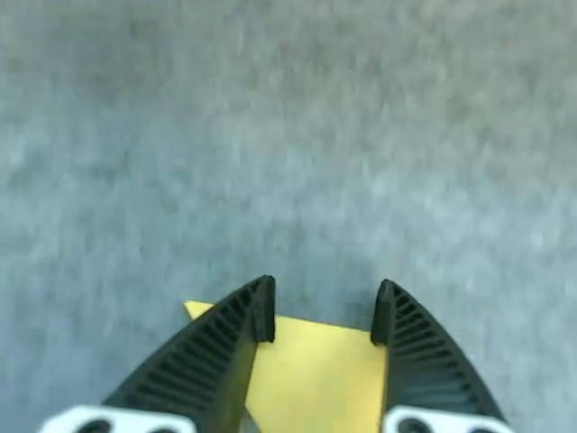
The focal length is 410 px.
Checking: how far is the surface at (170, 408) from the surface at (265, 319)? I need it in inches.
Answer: 1.4
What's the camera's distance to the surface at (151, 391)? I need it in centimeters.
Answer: 8.2
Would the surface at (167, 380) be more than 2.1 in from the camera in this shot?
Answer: Yes
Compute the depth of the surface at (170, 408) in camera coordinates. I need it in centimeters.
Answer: 7.9
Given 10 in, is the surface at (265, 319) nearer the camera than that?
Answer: Yes
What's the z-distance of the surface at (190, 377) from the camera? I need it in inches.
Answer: 3.4
